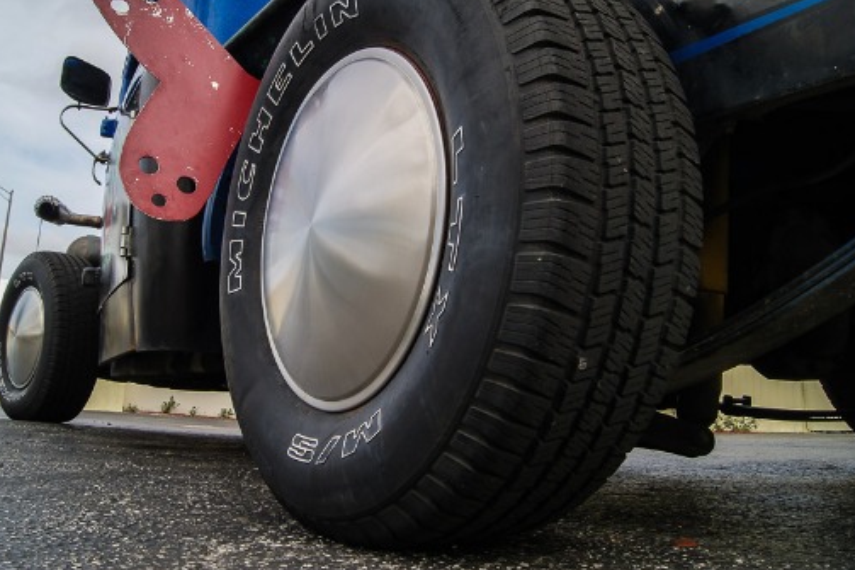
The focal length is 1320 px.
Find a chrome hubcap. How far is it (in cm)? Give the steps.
Position in the image: (354, 228)
Edge pixels: (327, 409), (381, 51)
Span in pixels = sqrt((381 - 327)^2 + (409 - 51)^2) = 362 px
Real span ≈ 45.4 cm
Depth = focal length * real span / span in pixels = 1320 * 45.4 / 362 = 165.5 cm
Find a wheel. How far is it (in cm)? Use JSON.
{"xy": [456, 240], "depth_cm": 148.4}
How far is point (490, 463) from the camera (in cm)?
140.4
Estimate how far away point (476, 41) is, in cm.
151.7
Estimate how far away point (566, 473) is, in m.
1.455
